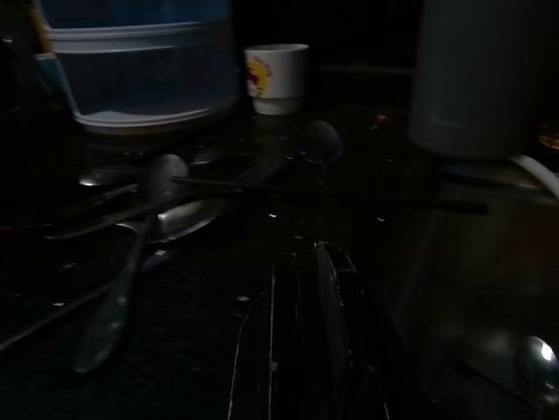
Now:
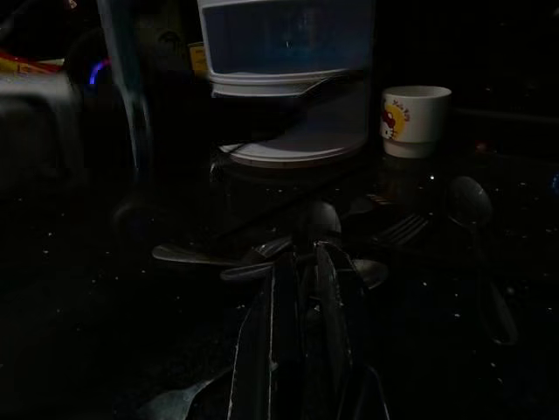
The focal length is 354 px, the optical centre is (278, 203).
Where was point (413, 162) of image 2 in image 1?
[280, 117]
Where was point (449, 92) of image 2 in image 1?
[306, 46]
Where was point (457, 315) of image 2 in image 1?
[298, 237]
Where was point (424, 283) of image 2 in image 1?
[272, 215]
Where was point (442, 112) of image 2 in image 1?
[301, 65]
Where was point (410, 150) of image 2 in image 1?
[277, 106]
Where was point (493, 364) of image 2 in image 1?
hidden
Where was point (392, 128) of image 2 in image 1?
[257, 85]
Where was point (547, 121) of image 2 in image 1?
[391, 70]
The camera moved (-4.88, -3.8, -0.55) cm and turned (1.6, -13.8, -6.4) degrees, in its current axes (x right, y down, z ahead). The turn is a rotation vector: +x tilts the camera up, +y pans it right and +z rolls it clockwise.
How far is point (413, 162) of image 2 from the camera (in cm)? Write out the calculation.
Same point in image 1: (280, 117)
Lens distortion: small
Without the rotation = (280, 117) rotated by (-1.6, 13.8, 6.4) degrees = (376, 130)
Shift in x = 376 − 413 = -37 px
Pixels from centre = 376 − 278 = 98 px
Depth = (focal length × move right − pixels from centre × move ahead) ÷ shift = (354 × (-4.88) − 98 × (-0.55)) ÷ (-37) = (-1727.52 − (-53.9)) ÷ (-37) = -1673.62 ÷ (-37) = 45.2 cm
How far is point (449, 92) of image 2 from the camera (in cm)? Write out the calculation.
Same point in image 1: (306, 46)
Lens distortion: small
Without the rotation = (306, 46) rotated by (-1.6, 13.8, 6.4) degrees = (412, 58)
Shift in x = 412 − 449 = -37 px
Pixels from centre = 412 − 278 = 134 px
Depth = (focal length × move right − pixels from centre × move ahead) ÷ shift = (354 × (-4.88) − 134 × (-0.55)) ÷ (-37) = (-1727.52 − (-73.7)) ÷ (-37) = -1653.82 ÷ (-37) = 44.7 cm
